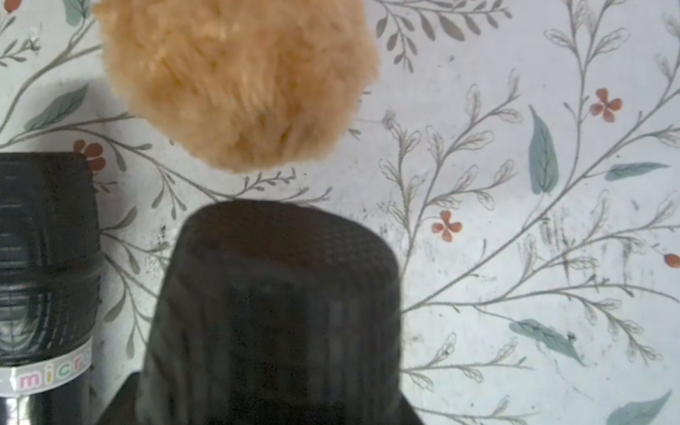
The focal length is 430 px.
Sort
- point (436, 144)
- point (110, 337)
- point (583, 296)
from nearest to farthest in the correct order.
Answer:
point (110, 337) < point (436, 144) < point (583, 296)

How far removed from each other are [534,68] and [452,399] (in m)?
0.137

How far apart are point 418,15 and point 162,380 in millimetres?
172

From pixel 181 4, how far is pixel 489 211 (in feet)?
0.519

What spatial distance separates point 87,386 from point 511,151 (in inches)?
7.48

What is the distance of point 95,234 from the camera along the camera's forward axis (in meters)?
0.140

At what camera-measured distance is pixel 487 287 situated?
8.00 inches

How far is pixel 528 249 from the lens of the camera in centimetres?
20.6

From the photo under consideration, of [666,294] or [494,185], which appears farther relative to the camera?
[666,294]

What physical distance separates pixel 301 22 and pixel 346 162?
0.335ft

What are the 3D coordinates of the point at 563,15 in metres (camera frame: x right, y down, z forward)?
(0.097, -0.083, 0.203)

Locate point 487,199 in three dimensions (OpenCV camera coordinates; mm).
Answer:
(61, -7, 200)

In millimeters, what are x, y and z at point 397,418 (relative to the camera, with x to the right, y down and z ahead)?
(9, 34, 86)

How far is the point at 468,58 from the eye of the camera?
194 mm

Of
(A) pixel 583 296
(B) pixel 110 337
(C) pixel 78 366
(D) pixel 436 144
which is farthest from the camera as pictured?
(A) pixel 583 296

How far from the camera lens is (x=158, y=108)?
95 millimetres

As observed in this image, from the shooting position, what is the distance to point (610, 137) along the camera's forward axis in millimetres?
212

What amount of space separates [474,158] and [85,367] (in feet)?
0.562

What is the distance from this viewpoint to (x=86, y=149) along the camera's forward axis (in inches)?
6.21

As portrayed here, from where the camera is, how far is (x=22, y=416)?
127 mm

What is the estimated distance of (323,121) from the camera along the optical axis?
96 mm

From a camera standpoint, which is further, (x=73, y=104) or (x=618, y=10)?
(x=618, y=10)

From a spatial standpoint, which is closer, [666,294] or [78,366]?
[78,366]
